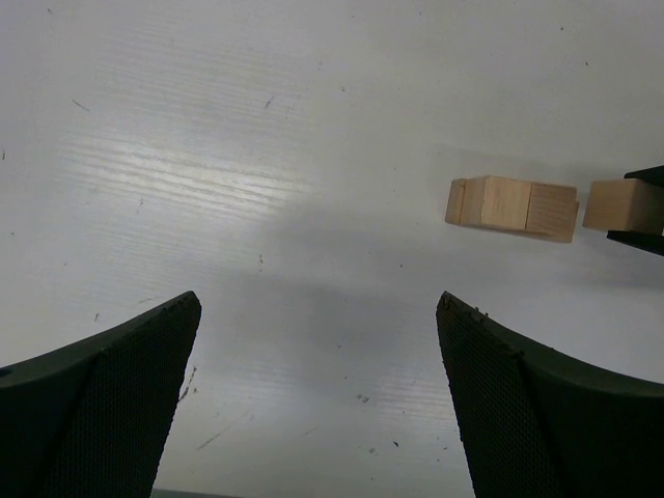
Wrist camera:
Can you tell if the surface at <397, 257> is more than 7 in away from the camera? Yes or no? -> Yes.
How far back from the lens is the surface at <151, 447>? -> Roughly 11.4 cm from the viewpoint.
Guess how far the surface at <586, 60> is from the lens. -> 28.7 cm from the camera.
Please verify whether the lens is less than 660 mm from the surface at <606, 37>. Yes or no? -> Yes.
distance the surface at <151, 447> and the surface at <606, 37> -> approx 36.6 cm
